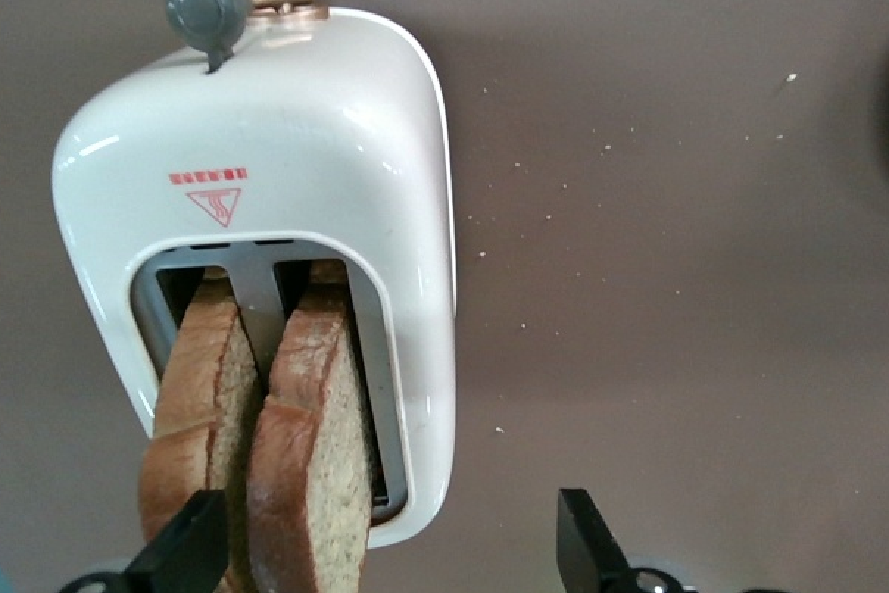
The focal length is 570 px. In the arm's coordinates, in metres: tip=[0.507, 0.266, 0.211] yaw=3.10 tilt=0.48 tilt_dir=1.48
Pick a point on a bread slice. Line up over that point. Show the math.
Bread slice: pixel (309, 462)
Going straight down, the gripper lands at: (405, 372)
Error right in the image ≈ -0.024 m
Error up in the image ≈ 0.010 m, ignoring height (the point only appears below the landing spot because of the viewpoint)
Image right, in the arm's axes = (cos(yaw), sin(yaw)) = (cos(3.10), sin(3.10)) = (-0.999, 0.042)
Image up, in the arm's axes = (-sin(yaw), cos(yaw)) = (-0.042, -0.999)
Move = error right × image right + error up × image up = -0.024 × (-0.999, 0.042) + 0.010 × (-0.042, -0.999) = (0.024, -0.011) m
New position = tip + move = (0.507, 0.266) + (0.024, -0.011) = (0.531, 0.255) m
Distance to move = √(0.024² + (-0.011)²) = 0.026 m
Lined up before moving (within 0.02 m)? 0.026 ≥ 0.02, so no
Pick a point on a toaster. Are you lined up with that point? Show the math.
Toaster: pixel (259, 162)
Going straight down, the gripper lands at: (405, 372)
Error right in the image ≈ -0.040 m
Error up in the image ≈ 0.081 m
Image right, in the arm's axes = (cos(yaw), sin(yaw)) = (cos(3.10), sin(3.10)) = (-0.999, 0.042)
Image up, in the arm's axes = (-sin(yaw), cos(yaw)) = (-0.042, -0.999)
Move = error right × image right + error up × image up = -0.040 × (-0.999, 0.042) + 0.081 × (-0.042, -0.999) = (0.037, -0.083) m
New position = tip + move = (0.507, 0.266) + (0.037, -0.083) = (0.544, 0.183) m
Distance to move = √(0.037² + (-0.083)²) = 0.091 m
Lined up (within 0.02 m)? 0.091 ≥ 0.02, so no
